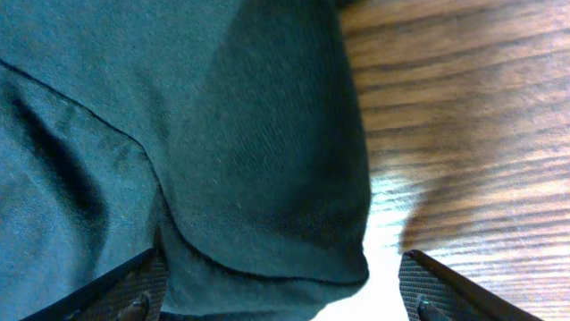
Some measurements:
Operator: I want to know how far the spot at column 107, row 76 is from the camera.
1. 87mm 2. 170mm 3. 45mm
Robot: 1
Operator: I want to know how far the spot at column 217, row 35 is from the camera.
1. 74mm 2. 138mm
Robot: 1
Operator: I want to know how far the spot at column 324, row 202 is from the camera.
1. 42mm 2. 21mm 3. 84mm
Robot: 3
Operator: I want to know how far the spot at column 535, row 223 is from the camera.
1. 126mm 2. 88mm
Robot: 2
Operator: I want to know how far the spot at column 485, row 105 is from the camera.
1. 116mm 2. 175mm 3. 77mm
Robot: 3
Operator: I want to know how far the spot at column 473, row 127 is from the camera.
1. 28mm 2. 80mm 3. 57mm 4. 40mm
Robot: 2
